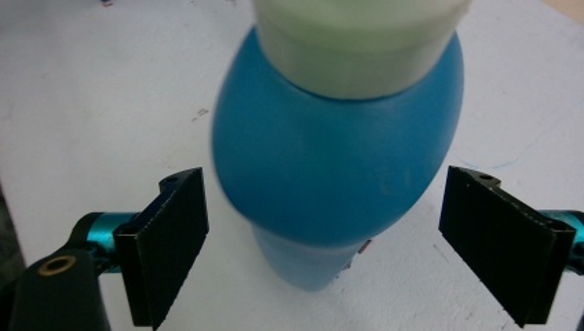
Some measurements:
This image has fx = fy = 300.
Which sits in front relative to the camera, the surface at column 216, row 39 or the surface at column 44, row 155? the surface at column 44, row 155
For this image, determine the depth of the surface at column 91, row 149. 24.7 cm
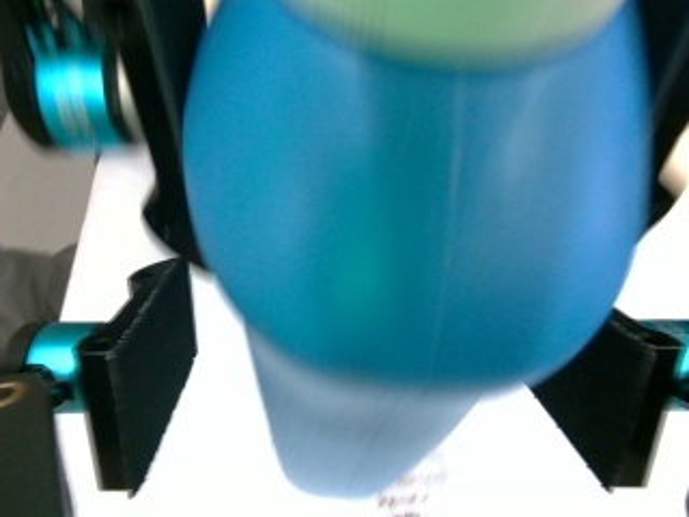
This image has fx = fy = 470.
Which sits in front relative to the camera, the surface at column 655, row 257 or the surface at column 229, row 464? the surface at column 229, row 464
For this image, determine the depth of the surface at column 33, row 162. 123.3 cm
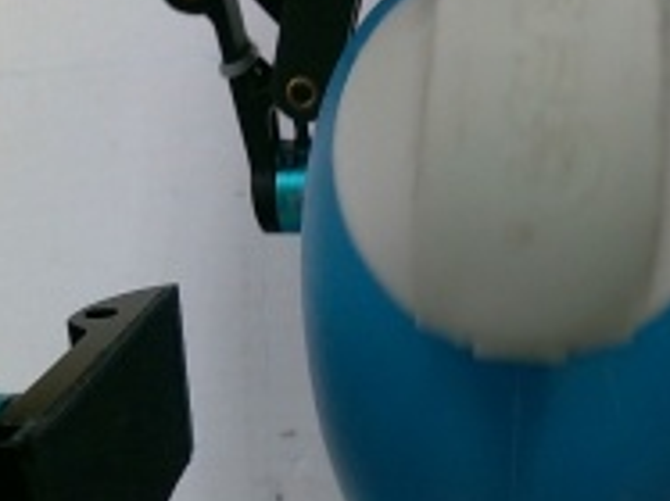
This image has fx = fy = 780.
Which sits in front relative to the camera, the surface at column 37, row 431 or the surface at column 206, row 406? the surface at column 37, row 431
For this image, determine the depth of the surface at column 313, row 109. 12.8 cm
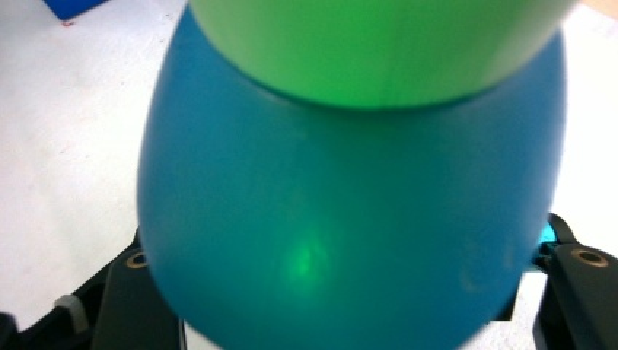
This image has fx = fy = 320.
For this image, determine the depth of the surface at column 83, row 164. 22.5 cm
